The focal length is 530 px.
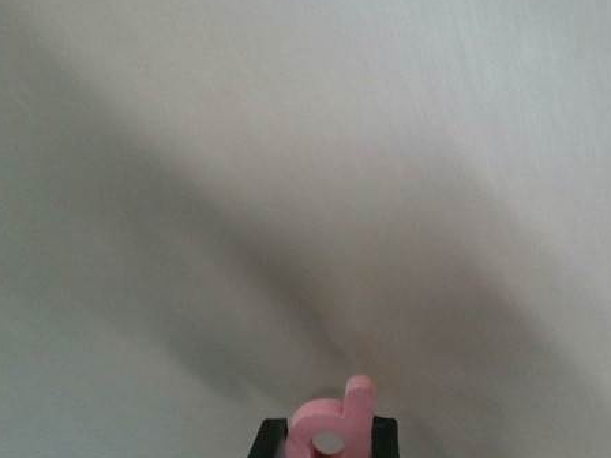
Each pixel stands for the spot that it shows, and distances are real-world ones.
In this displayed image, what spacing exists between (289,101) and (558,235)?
0.305 feet

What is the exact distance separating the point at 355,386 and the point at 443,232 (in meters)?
0.055

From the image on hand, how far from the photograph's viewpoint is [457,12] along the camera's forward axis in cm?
15.3

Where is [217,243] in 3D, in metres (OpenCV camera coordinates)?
(-0.029, 0.005, 0.179)

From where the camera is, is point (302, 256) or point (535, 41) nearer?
point (535, 41)

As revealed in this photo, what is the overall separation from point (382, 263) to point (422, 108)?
0.050 metres

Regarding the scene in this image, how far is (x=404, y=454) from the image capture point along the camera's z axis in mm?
177

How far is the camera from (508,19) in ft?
0.492

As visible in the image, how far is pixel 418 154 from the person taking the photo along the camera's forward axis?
0.161m

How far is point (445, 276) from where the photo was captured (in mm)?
165

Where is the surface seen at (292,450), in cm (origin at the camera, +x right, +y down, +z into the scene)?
(-0.4, 6.5, 15.3)

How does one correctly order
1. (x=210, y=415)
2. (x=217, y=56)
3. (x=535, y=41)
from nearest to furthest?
(x=535, y=41)
(x=217, y=56)
(x=210, y=415)

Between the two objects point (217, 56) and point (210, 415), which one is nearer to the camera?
point (217, 56)

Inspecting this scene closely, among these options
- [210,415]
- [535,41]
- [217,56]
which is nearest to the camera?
[535,41]

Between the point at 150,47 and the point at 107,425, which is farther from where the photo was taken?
the point at 107,425

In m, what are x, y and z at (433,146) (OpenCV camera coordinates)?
(0.039, -0.025, 0.160)

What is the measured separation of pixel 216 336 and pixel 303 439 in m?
0.050

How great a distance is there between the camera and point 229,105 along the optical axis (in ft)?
0.562

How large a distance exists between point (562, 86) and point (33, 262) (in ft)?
0.604

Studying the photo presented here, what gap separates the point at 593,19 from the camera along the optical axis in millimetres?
145

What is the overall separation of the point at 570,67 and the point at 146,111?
13.1 centimetres

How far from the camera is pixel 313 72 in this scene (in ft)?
0.539

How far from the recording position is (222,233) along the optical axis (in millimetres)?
178
